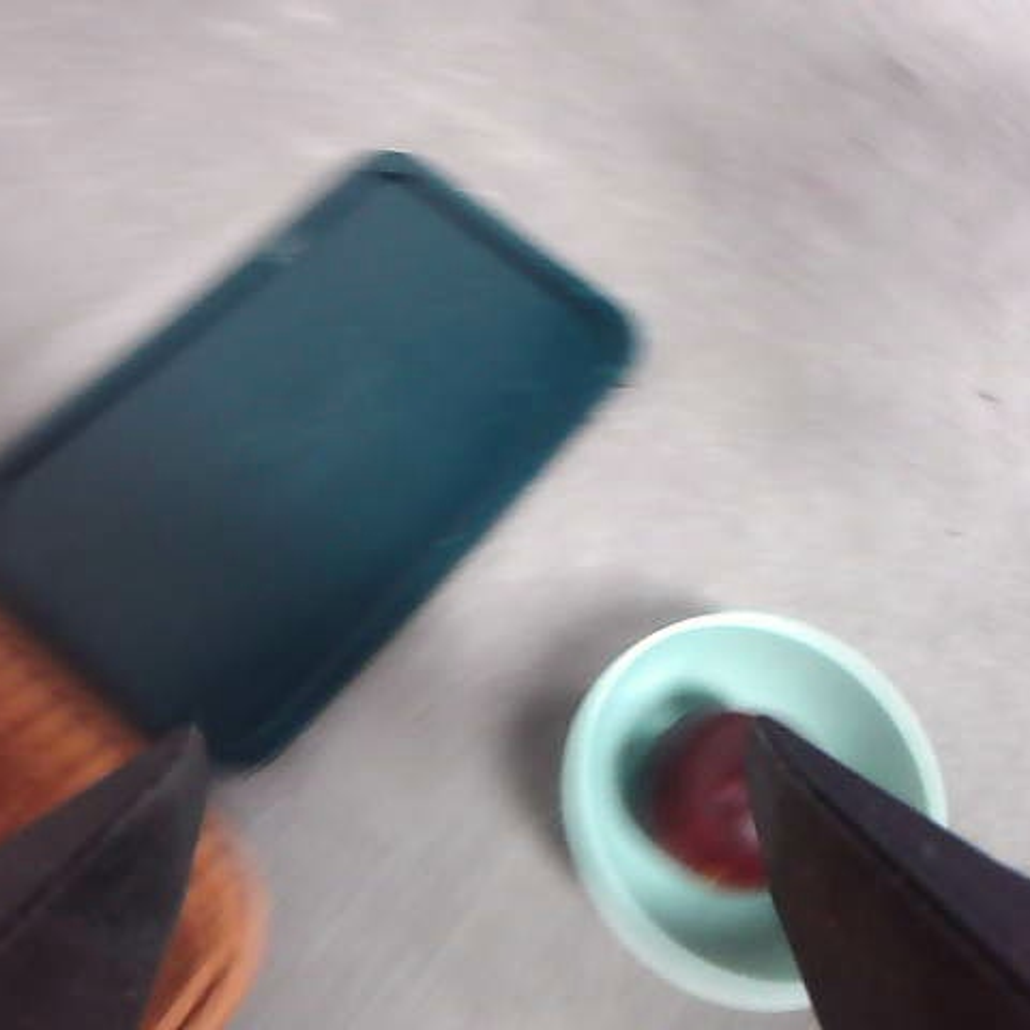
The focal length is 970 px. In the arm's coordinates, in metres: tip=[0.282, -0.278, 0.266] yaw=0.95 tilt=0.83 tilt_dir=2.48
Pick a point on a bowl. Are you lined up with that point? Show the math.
Bowl: pixel (713, 938)
Spot straight below the gripper: (455, 921)
Error right in the image ≈ 0.086 m
Error up in the image ≈ -0.006 m
Image right, in the arm's axes = (cos(yaw), sin(yaw)) = (cos(0.95), sin(0.95)) = (0.582, 0.813)
Image up, in the arm's axes = (-sin(yaw), cos(yaw)) = (-0.813, 0.582)
Move = error right × image right + error up × image up = 0.086 × (0.582, 0.813) + (-0.006) × (-0.813, 0.582) = (0.055, 0.066) m
Target = tip + move = (0.282, -0.278) + (0.055, 0.066) = (0.337, -0.212) m
Length of the move = √(0.055² + 0.066²) = 0.086 m
Lined up (within 0.02 m)? 0.086 ≥ 0.02, so no
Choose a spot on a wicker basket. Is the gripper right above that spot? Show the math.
Wicker basket: pixel (13, 739)
Spot straight below the gripper: (455, 921)
Error right in the image ≈ -0.140 m
Error up in the image ≈ 0.050 m
Image right, in the arm's axes = (cos(yaw), sin(yaw)) = (cos(0.95), sin(0.95)) = (0.582, 0.813)
Image up, in the arm's axes = (-sin(yaw), cos(yaw)) = (-0.813, 0.582)
Move = error right × image right + error up × image up = -0.140 × (0.582, 0.813) + 0.050 × (-0.813, 0.582) = (-0.122, -0.085) m
Target = tip + move = (0.282, -0.278) + (-0.122, -0.085) = (0.160, -0.363) m
Length of the move = √((-0.122)² + (-0.085)²) = 0.149 m
Lined up (within 0.02 m)? 0.149 ≥ 0.02, so no
